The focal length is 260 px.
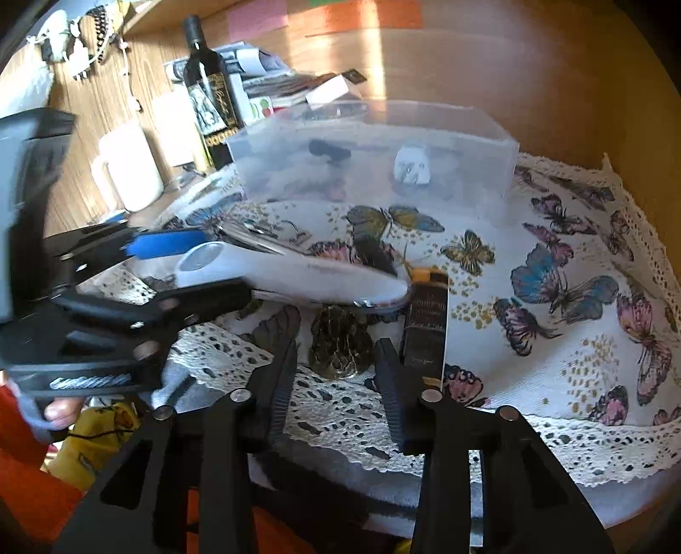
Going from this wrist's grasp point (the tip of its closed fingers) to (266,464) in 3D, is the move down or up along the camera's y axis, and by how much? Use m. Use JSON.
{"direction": "down", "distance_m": 0.043}

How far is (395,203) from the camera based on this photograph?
21.7 centimetres

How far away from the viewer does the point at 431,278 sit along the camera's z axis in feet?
0.494

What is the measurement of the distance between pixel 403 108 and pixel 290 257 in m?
0.263

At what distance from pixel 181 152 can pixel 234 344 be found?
0.464 metres

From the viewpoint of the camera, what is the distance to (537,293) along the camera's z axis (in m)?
0.136

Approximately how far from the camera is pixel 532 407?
0.083 metres

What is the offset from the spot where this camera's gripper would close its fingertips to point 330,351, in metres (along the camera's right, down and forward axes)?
(-0.003, -0.006, -0.014)

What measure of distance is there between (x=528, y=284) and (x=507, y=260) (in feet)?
0.081

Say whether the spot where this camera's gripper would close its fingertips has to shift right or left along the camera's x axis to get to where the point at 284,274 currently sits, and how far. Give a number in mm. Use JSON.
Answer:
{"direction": "left", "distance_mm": 28}

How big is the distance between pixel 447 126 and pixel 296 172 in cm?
21.1

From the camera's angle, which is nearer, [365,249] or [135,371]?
[135,371]

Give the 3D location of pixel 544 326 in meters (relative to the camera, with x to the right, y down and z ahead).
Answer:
(0.125, 0.026, 0.118)

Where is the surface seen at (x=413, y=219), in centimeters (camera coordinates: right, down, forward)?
(6.2, -5.1, 19.9)

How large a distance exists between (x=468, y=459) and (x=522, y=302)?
0.411 ft

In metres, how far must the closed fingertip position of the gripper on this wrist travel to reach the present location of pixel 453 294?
0.079

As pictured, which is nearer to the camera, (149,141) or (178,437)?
(178,437)

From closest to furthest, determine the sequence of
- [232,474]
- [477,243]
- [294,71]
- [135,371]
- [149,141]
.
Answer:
[232,474] < [135,371] < [477,243] < [294,71] < [149,141]

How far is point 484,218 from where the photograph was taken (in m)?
0.195

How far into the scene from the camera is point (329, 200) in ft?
0.762

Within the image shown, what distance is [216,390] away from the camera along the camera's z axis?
0.394 feet

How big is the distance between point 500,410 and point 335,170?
0.206 m

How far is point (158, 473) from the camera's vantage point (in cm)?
4.0

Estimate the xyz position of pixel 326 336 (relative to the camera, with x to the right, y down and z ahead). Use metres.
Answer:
(-0.004, 0.024, 0.118)

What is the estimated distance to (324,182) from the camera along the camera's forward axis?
0.736 feet

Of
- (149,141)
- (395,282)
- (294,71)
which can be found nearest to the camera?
(395,282)

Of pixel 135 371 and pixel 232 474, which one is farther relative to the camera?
pixel 135 371
